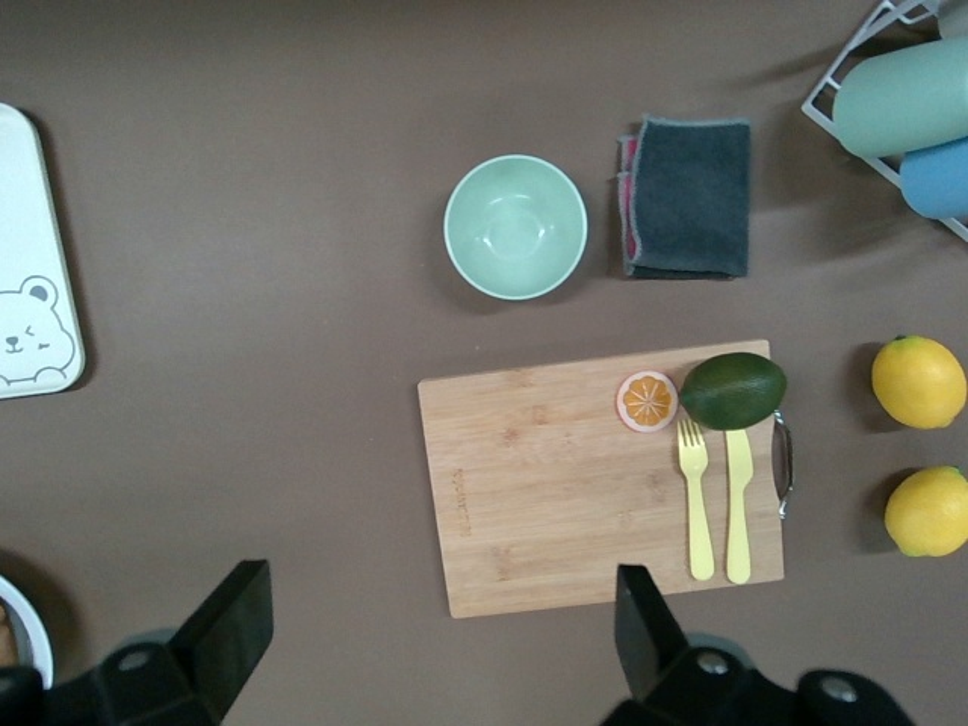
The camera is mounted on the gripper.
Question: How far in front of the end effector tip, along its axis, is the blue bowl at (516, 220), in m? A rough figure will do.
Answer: 0.39 m

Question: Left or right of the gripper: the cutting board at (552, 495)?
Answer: right

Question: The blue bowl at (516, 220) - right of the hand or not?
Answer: yes

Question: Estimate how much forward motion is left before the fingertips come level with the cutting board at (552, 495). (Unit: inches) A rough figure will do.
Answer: 15 in

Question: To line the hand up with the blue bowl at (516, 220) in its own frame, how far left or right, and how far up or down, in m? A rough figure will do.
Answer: right: 0.04 m / up: 0.15 m

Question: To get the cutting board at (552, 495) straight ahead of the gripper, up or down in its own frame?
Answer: down

